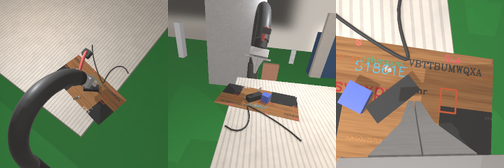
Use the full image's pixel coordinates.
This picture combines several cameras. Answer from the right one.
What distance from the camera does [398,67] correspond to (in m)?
0.327

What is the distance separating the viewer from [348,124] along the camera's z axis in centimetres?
30.0

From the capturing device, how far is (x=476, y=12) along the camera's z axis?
4.015 feet

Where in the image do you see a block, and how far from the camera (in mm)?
(392,98), 292 mm

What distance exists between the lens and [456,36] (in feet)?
3.857

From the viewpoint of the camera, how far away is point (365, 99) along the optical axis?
0.273m

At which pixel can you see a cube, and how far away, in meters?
[355, 97], 0.270 meters

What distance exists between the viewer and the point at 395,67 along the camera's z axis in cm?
32.6
